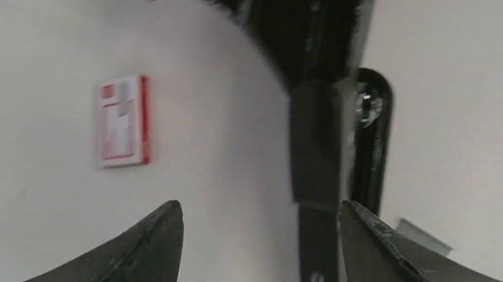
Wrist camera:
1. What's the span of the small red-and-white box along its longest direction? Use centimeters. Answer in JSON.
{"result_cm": 6.8}
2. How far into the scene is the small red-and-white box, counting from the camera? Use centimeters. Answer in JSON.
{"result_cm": 31.7}
